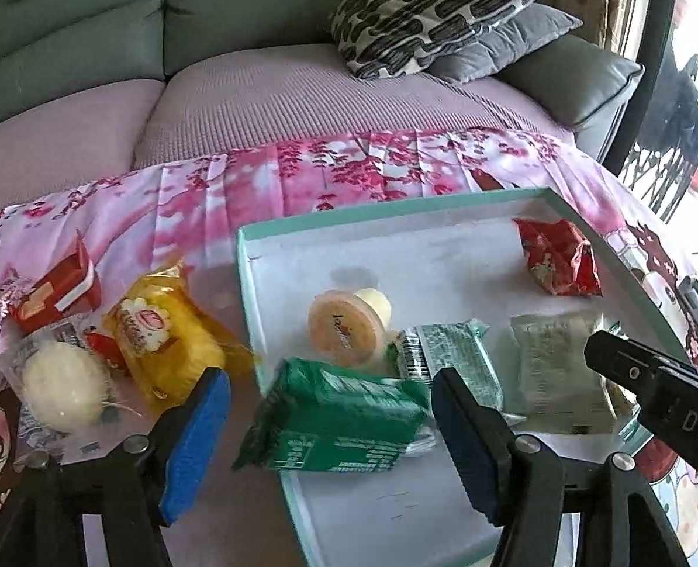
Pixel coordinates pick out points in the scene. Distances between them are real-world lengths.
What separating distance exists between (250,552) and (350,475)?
0.064 meters

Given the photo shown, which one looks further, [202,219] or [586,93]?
[586,93]

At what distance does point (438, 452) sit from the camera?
0.171 m

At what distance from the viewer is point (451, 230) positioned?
289mm

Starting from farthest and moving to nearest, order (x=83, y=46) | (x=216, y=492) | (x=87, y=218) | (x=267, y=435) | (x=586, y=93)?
(x=83, y=46), (x=586, y=93), (x=87, y=218), (x=216, y=492), (x=267, y=435)

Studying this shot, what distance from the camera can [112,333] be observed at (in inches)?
6.77

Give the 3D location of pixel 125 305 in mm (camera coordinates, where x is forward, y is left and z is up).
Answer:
(169, 121, -12)

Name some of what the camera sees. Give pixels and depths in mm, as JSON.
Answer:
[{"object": "pink cartoon-print cloth", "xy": [330, 172], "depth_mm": 338}, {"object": "red carton-shaped pack", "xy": [58, 286], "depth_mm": 178}, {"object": "dark green foil snack packet", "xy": [336, 420], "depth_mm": 126}, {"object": "pale green printed wrapper", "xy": [447, 356], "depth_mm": 179}, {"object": "yellow plastic-wrapped cake", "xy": [172, 341], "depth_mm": 159}]

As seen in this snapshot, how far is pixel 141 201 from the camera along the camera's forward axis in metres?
0.295

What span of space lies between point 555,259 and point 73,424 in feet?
1.016

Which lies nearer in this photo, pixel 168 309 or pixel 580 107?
pixel 168 309

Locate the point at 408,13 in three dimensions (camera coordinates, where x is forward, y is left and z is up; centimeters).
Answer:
(47.0, -10.8, 45.0)

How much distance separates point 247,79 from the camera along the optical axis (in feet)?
1.718

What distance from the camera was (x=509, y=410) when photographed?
18.2cm

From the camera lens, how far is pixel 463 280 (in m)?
0.252

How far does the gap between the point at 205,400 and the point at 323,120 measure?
415 millimetres

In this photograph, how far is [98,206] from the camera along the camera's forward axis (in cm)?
28.1

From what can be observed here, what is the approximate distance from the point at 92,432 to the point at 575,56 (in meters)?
0.921
